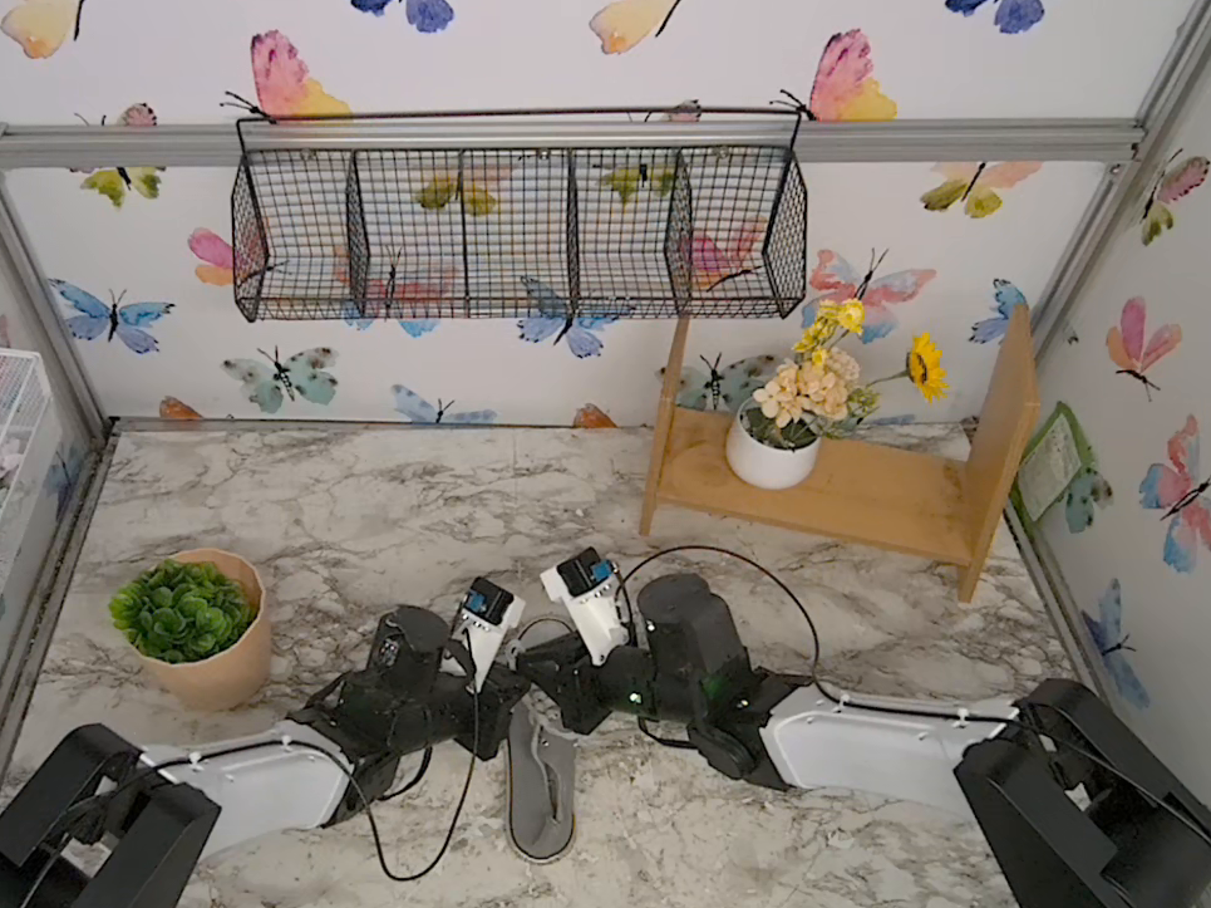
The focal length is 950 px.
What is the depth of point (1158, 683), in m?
0.997
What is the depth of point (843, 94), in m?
0.945
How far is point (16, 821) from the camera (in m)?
0.479
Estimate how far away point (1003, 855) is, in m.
0.498
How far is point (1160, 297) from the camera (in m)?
0.992
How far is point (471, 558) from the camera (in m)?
1.102
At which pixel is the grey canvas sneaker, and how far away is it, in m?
(541, 764), 0.892 m
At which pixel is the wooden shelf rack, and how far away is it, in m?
(944, 496), 1.065 m
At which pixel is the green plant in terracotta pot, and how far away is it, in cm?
(200, 617), 90.5 cm
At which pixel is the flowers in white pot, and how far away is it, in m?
(821, 392), 0.924 m
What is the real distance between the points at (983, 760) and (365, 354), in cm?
86.6
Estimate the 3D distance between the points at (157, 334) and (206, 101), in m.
0.319
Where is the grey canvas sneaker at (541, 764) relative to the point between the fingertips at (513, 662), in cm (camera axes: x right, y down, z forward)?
2.6, 9.8, 1.4
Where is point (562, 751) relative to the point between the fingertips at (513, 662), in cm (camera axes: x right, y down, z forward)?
4.7, 8.8, 2.0
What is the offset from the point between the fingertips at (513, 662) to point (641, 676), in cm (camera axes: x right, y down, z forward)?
10.3, -0.5, -10.3
